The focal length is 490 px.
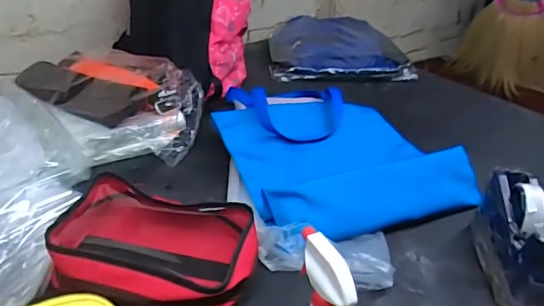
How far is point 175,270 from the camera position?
1.940 feet

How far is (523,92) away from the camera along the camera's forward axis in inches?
72.65

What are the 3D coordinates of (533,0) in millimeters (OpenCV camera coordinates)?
(907, -527, 1712)

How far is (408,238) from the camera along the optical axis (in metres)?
0.757

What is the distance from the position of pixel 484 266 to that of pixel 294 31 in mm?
1011

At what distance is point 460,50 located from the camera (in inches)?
75.92

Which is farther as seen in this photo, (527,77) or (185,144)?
(527,77)

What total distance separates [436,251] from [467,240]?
2.31 inches

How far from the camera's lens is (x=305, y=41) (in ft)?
4.613

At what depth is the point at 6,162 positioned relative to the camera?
2.549 feet

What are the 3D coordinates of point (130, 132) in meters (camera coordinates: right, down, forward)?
(-0.254, -0.037, 0.888)

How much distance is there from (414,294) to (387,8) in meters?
1.325

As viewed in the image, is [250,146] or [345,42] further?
[345,42]

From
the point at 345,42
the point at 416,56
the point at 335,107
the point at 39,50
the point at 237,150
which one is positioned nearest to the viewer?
the point at 237,150

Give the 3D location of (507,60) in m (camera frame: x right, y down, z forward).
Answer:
(0.871, -0.340, 1.822)

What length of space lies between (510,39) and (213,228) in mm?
1532

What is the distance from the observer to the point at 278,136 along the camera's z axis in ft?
3.044

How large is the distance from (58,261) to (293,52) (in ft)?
3.007

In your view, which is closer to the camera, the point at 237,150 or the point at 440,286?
the point at 440,286

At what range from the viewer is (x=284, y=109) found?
98.6 cm

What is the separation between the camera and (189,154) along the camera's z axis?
914 mm

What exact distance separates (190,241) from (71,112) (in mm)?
388

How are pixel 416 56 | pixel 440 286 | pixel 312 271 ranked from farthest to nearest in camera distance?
1. pixel 416 56
2. pixel 440 286
3. pixel 312 271
